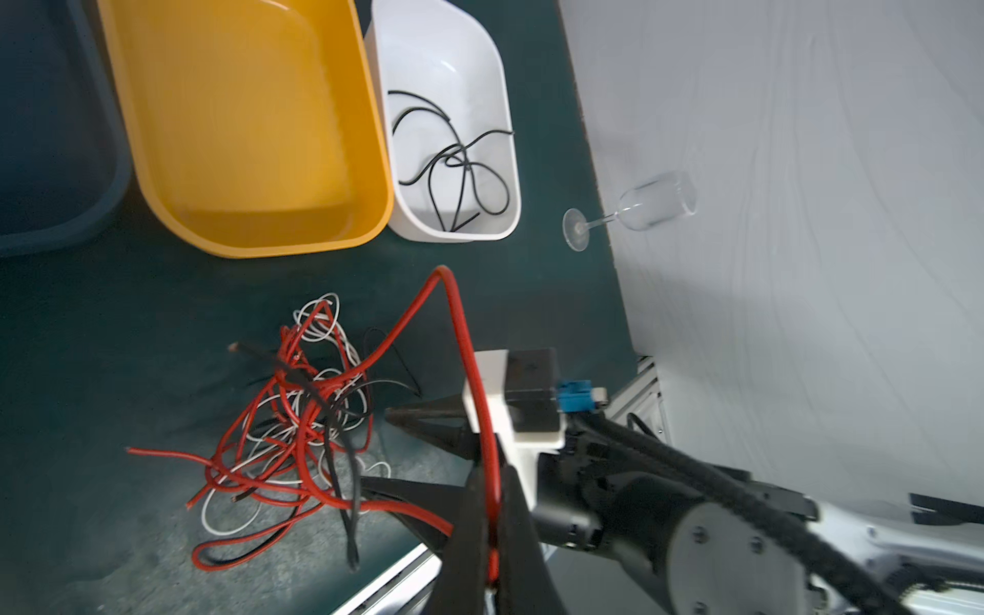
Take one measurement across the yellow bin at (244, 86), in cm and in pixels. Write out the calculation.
Real size ≈ 17.0 cm
Opposite edges: (130, 143), (372, 92)
Apparent size = √((372 - 130)² + (143 - 92)²) = 247 px
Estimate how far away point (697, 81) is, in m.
0.54
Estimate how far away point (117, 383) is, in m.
0.23
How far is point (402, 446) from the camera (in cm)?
34.8
